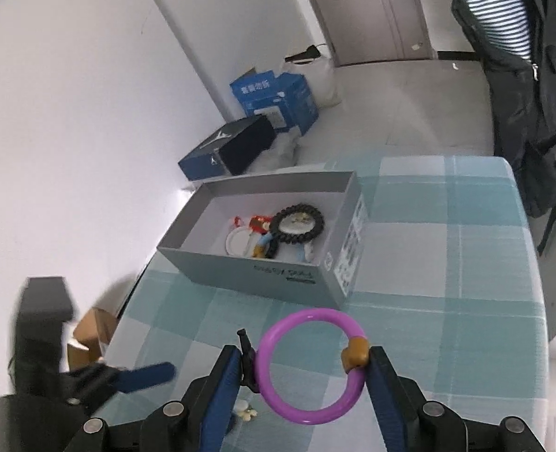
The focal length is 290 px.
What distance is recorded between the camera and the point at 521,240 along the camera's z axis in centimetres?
17.9

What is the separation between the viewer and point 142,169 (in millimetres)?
1033

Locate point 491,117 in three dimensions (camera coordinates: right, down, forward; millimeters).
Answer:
(946, -556, 996)

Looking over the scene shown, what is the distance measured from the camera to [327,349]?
7.76 inches

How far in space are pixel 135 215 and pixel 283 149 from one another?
0.636 metres

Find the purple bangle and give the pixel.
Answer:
(311, 367)

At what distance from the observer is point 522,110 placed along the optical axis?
0.270 m

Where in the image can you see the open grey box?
[251,276]

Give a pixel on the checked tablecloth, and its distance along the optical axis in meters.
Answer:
(452,290), 0.184 meters

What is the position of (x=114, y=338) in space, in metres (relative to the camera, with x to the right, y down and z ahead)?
(-0.216, 0.133, 0.308)

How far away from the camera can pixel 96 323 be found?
70.9 cm

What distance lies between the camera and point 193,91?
1.186 m

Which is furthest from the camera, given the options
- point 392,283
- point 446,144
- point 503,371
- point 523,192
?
point 446,144

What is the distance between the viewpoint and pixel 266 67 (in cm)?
159.2

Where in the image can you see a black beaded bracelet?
[300, 223]

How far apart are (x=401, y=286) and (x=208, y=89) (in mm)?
1367

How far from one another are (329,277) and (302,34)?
7.584ft

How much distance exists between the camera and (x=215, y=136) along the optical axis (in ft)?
3.995

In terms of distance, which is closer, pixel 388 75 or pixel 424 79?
pixel 424 79

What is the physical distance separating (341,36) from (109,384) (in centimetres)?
261.1

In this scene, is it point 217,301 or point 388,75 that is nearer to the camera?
point 217,301

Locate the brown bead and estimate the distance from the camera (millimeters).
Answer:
[353, 354], 101 millimeters
